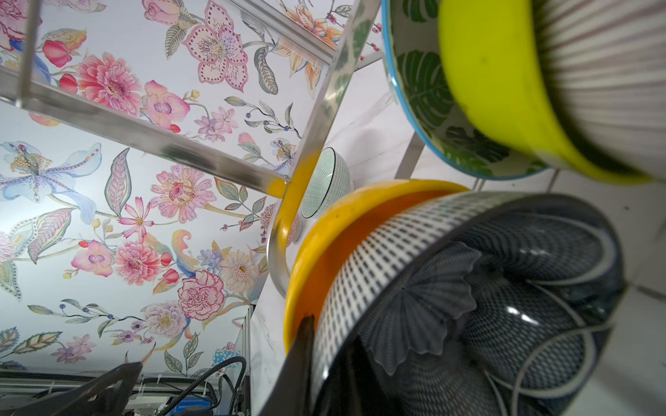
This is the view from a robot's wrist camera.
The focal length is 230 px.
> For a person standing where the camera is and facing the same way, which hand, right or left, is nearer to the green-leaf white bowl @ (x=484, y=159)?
Right.
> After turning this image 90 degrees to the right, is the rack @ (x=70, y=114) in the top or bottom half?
Top.
